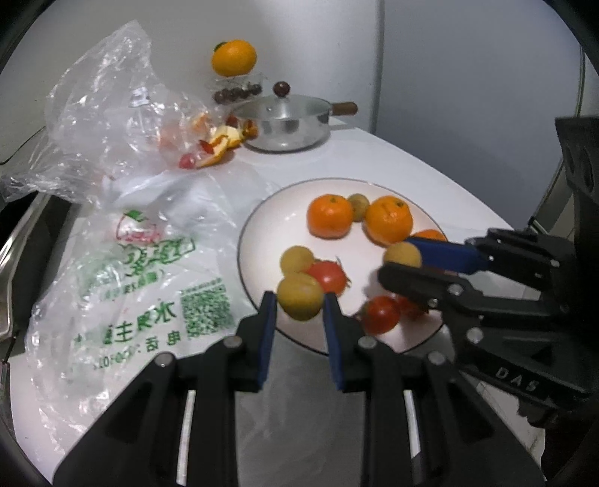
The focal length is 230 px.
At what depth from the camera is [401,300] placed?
0.146 metres

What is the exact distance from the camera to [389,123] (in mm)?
509

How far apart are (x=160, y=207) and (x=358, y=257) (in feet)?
0.644

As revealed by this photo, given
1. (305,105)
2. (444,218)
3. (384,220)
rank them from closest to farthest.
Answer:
1. (384,220)
2. (444,218)
3. (305,105)

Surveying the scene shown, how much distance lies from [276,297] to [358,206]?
0.129 meters

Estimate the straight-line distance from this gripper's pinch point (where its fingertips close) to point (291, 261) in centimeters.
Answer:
4.0

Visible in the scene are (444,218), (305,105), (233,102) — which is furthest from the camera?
(233,102)

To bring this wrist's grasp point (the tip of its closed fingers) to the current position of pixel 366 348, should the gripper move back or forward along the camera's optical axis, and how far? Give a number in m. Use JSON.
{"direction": "back", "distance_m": 0.059}

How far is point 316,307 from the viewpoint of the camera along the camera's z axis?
10.9 centimetres

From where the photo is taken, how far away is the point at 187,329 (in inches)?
6.20

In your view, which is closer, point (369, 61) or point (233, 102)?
point (233, 102)

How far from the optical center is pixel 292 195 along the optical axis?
216mm

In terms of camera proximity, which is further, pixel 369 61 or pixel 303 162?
pixel 369 61

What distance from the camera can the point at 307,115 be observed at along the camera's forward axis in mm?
301

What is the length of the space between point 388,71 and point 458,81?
0.191m

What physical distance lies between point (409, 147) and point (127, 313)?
0.636 metres

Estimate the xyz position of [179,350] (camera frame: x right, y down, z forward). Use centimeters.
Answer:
(-9.0, 8.3, 14.6)

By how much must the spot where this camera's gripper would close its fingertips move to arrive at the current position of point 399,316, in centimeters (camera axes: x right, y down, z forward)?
(6.8, 1.4, 0.5)

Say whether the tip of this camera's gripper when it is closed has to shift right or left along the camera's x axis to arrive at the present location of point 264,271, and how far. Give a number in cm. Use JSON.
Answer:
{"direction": "left", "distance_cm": 2.4}

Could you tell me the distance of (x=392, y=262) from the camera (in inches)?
4.77

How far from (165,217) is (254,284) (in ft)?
0.415

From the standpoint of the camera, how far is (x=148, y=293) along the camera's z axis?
178mm

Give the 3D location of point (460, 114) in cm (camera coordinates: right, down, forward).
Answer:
(34.2, -26.8, 33.3)

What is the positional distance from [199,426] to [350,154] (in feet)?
1.223

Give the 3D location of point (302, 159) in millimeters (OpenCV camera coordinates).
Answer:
(7, -125, 331)

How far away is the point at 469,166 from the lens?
37.7cm
